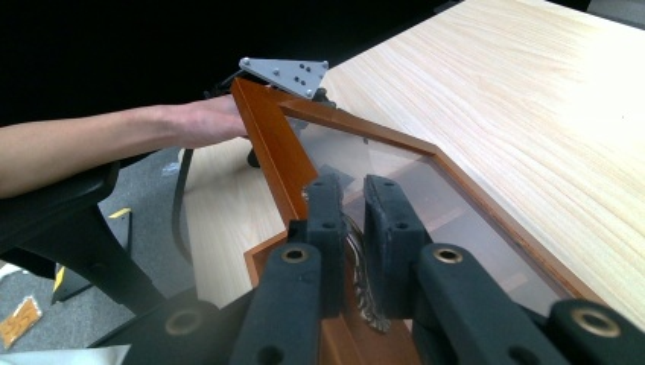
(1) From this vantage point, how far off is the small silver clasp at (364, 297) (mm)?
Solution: 98
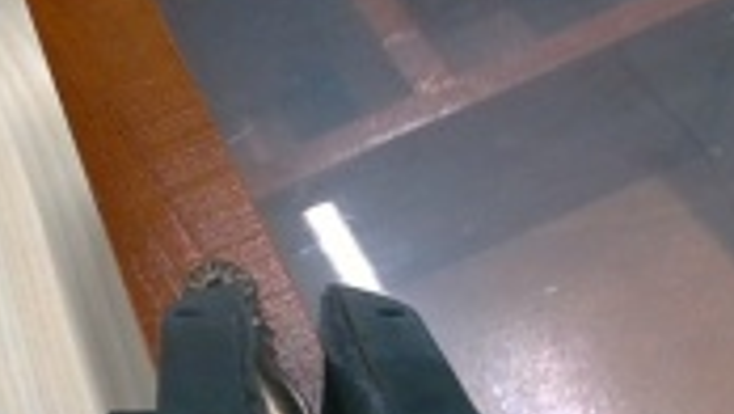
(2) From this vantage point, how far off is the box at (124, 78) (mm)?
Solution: 184
